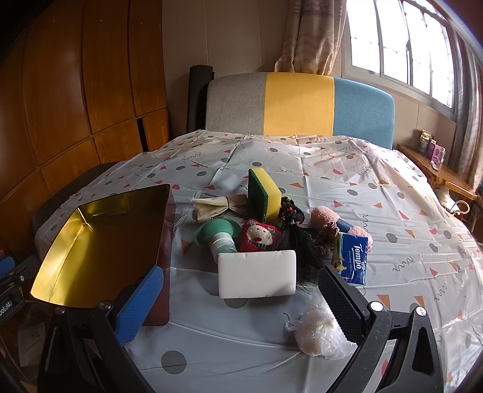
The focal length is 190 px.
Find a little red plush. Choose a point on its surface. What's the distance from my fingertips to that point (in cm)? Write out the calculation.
Where the fingertips would meet: pixel (241, 262), depth ~ 12.9 cm
Little red plush: pixel (259, 236), depth ~ 25.9 cm
Ahead = object depth - fingertip depth = 25.9 - 12.9 = 13.0 cm
Right of the fingertips ~ 2.6 cm
Down from the fingertips ~ -0.1 cm
Straight-line distance = sqrt(ahead**2 + right**2 + down**2) = sqrt(13.0**2 + 2.6**2 + (-0.1)**2) = 13.3 cm
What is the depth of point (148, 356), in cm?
14.9
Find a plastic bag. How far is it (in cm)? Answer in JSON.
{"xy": [317, 332], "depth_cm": 14.7}
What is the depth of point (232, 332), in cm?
18.4
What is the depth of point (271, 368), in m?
0.145
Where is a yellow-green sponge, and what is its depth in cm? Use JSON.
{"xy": [264, 193], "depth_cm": 29.6}
